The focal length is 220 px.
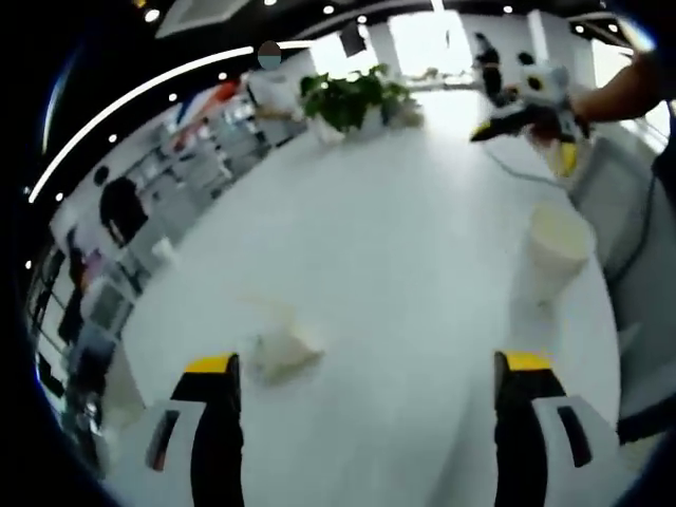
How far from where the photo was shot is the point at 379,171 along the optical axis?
1.693 ft

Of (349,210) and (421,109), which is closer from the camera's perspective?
(349,210)

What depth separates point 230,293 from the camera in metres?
0.366

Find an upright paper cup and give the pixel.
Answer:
(557,248)

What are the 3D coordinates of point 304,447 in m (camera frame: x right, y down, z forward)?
(-0.058, 0.197, 0.169)

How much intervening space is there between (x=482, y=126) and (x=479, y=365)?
12.81 inches

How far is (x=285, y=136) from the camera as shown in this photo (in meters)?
1.261

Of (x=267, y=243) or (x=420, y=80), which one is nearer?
(x=267, y=243)

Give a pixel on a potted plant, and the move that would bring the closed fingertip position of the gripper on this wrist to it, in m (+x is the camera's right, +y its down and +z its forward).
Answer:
(354,100), offset (-0.017, -0.569, 0.477)

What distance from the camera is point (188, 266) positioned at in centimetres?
50.3

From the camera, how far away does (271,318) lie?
30.1cm

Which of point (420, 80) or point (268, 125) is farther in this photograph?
point (420, 80)

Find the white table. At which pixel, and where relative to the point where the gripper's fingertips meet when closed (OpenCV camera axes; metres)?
(401, 232), offset (0.068, -0.092, 0.222)

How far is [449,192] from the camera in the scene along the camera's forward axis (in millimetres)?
385

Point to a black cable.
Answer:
(641, 242)

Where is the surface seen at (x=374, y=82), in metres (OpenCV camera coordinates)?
(0.047, -0.584, 0.573)

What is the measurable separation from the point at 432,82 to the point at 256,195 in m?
3.238

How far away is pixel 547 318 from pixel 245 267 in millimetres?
497

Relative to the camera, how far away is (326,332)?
263 millimetres

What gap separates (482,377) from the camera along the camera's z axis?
17.6cm

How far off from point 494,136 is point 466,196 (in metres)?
0.129
